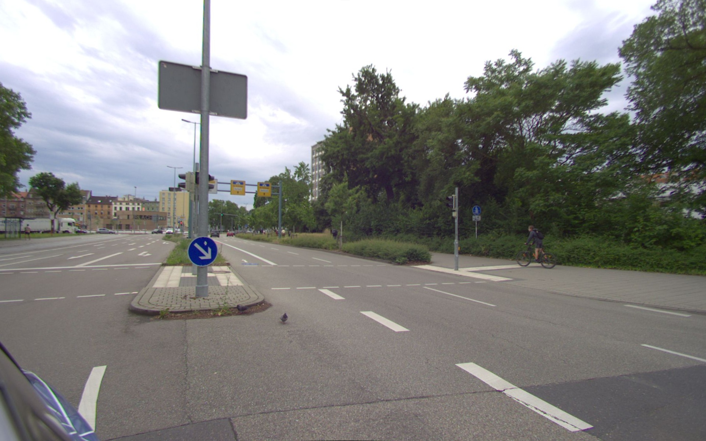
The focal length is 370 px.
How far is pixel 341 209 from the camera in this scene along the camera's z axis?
27.9 meters

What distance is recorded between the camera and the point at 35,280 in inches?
403

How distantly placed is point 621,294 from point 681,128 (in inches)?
564

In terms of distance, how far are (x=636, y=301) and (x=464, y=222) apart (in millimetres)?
17474

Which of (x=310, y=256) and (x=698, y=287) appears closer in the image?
(x=698, y=287)

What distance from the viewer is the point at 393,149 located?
111ft

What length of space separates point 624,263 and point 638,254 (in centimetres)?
61

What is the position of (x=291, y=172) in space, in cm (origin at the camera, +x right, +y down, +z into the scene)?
(-1191, -952, 7728)

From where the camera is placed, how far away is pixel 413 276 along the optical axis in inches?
545

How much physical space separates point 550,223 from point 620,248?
13.5ft

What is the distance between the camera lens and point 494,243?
21463mm

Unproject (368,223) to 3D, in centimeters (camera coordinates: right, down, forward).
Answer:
(213, 46, 3691)

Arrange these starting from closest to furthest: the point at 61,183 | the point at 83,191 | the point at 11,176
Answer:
the point at 11,176 → the point at 61,183 → the point at 83,191

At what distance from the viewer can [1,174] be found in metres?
27.9

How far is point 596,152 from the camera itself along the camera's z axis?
18.4 m

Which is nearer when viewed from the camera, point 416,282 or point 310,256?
point 416,282

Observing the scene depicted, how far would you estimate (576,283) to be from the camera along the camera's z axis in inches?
478

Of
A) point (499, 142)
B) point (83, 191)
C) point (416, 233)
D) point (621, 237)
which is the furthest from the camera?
point (83, 191)

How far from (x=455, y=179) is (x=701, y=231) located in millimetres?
12093

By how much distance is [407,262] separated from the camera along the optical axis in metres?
18.3

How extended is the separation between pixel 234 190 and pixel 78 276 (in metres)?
34.2

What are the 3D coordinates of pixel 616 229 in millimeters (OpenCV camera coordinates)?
(12536, 450, 17104)

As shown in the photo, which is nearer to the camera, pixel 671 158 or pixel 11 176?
pixel 671 158
